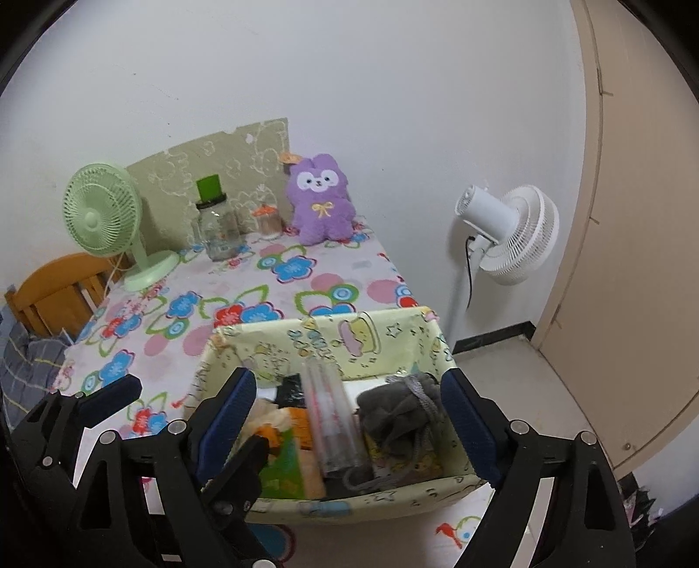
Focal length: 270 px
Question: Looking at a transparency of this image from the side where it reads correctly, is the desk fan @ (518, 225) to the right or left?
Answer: Right

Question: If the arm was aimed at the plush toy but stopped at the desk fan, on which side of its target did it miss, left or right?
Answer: Right

